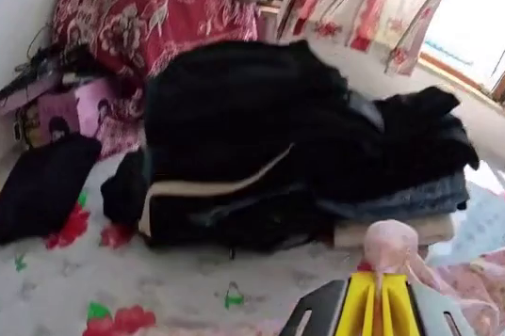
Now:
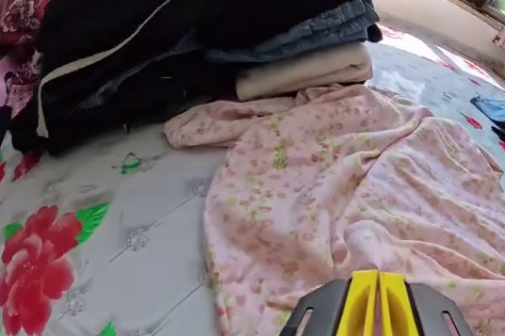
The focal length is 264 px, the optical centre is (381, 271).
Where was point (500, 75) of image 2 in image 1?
out of view
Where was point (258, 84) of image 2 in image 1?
[354, 236]
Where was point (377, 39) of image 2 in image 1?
[462, 208]
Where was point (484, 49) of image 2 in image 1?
out of view
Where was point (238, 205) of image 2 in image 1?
out of view
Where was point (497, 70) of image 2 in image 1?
out of view
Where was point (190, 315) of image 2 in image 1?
out of view
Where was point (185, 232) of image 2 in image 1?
out of view
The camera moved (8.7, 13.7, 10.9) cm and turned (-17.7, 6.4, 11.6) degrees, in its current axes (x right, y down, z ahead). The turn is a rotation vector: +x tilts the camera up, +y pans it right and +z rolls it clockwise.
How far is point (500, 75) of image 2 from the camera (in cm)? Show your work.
In image 1: out of view, so can't triangulate
Depth ≈ 168.6 cm
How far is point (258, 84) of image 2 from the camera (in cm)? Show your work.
In image 1: (354, 236)
Lens distortion: too large to triangulate
Depth ≈ 39.8 cm
